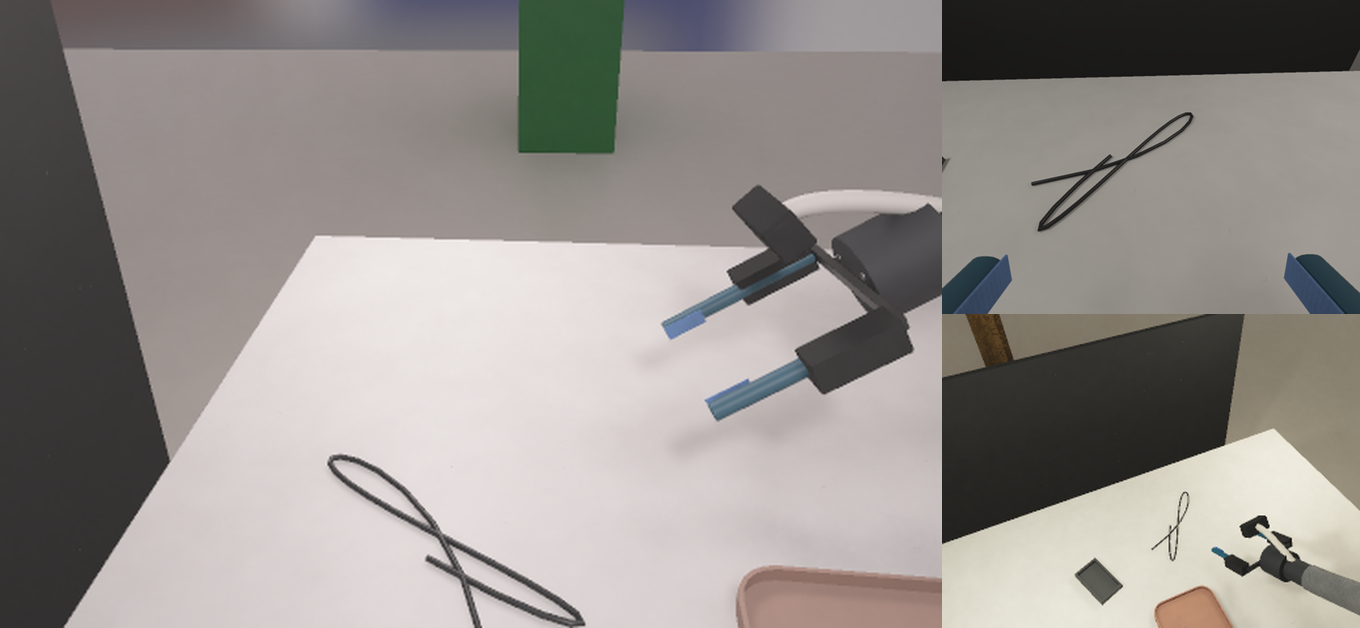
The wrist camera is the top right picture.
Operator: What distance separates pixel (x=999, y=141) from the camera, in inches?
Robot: Estimated at 13.6 inches.
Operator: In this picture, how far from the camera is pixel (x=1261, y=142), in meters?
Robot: It's roughly 0.295 meters from the lens.
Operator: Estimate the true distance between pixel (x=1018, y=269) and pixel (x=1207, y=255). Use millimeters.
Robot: Around 164 millimeters.
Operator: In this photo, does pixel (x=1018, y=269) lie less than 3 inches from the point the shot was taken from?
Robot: no
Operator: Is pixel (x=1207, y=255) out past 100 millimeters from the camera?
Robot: yes
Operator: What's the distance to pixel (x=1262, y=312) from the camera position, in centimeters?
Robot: The camera is 17.0 centimeters from pixel (x=1262, y=312).
